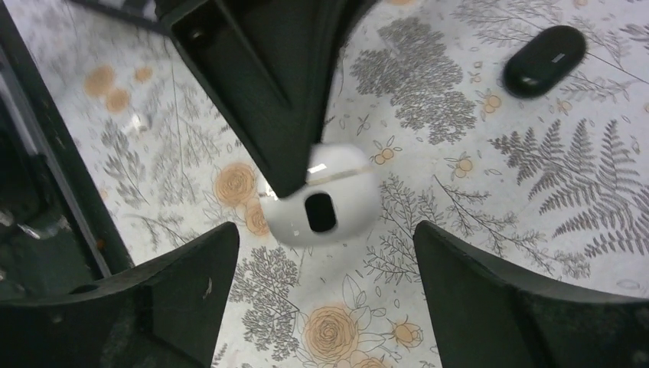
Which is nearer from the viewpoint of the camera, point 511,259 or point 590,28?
point 511,259

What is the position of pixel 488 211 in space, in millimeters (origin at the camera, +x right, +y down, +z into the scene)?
(120, 17, 246)

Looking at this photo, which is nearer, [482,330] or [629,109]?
[482,330]

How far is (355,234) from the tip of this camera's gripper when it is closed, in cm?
1.4

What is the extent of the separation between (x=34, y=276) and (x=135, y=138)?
0.514 ft

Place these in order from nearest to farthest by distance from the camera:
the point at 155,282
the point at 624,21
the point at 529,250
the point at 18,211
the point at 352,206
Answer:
1. the point at 155,282
2. the point at 352,206
3. the point at 529,250
4. the point at 624,21
5. the point at 18,211

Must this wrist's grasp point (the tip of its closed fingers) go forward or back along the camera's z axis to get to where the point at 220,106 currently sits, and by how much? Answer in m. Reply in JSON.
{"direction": "back", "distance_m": 0.018}

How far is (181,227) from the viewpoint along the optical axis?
29.2cm

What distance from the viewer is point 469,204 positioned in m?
0.250

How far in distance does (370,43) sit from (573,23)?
169 millimetres

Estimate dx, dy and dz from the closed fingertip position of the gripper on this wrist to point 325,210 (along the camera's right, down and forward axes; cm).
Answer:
(0.0, -0.9, -0.7)

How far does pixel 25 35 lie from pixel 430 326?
0.561m

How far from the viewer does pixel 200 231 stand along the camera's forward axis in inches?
11.31

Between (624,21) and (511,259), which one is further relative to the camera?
(624,21)

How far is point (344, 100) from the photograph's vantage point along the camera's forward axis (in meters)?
0.296

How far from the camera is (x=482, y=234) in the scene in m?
0.242

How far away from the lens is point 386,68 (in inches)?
11.64

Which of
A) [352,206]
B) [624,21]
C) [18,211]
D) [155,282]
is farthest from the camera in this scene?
[18,211]

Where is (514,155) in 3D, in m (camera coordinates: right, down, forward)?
(0.144, -0.025, 0.253)

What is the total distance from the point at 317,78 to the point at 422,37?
212 millimetres

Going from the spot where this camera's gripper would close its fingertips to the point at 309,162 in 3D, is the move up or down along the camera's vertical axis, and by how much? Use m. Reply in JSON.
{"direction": "up", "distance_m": 0.029}

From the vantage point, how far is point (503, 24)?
286 millimetres

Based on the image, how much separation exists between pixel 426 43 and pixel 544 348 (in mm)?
287

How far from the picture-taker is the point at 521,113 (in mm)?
261

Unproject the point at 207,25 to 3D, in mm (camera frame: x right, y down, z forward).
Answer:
(-47, -63, 128)

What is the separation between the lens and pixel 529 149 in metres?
0.252

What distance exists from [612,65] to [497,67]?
0.275ft
